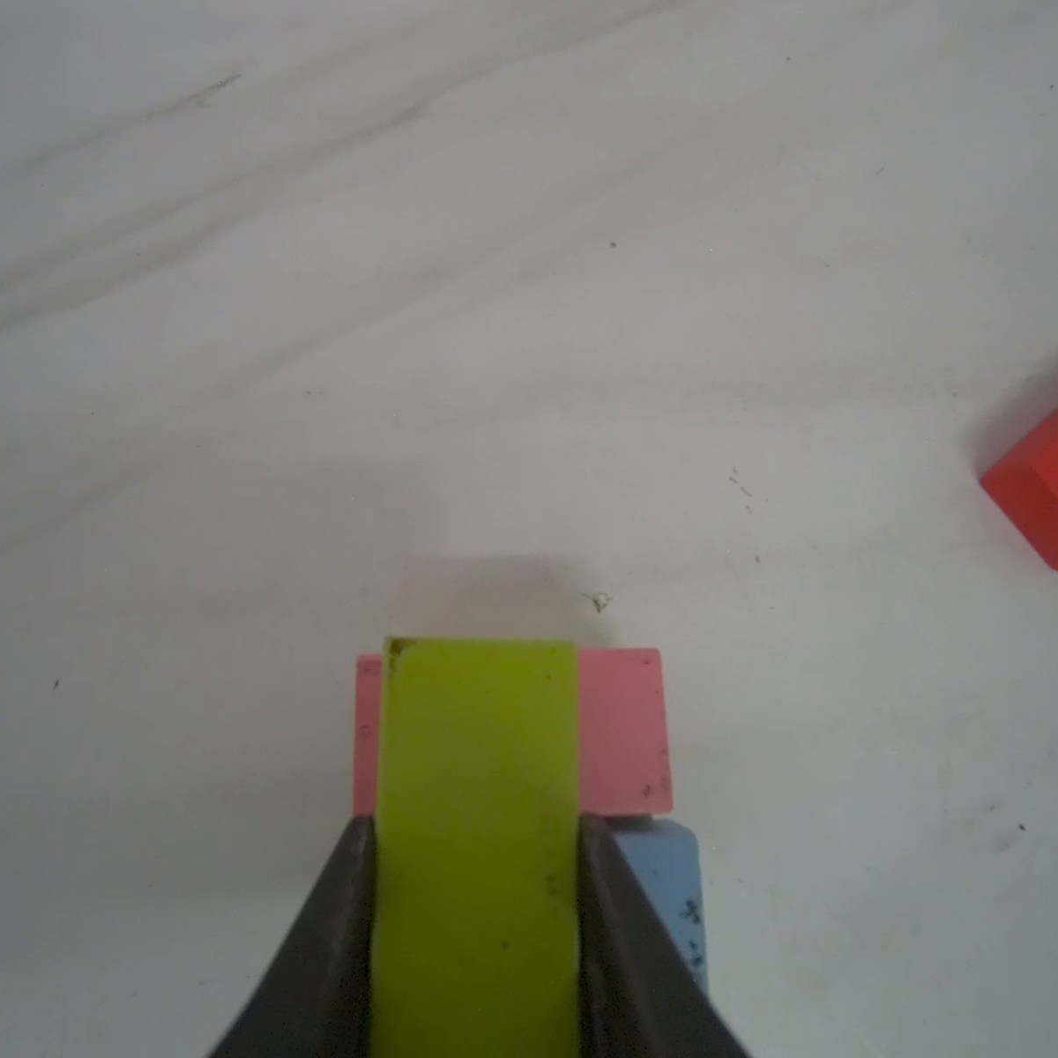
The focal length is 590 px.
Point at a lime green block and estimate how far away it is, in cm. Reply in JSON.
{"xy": [477, 813], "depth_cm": 8.7}
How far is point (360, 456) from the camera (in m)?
0.155
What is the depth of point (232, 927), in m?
0.129
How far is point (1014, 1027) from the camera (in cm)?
13.3
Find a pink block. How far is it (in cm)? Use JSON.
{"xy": [623, 711], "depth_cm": 11.5}
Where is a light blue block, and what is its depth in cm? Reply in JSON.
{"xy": [659, 846], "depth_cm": 11.0}
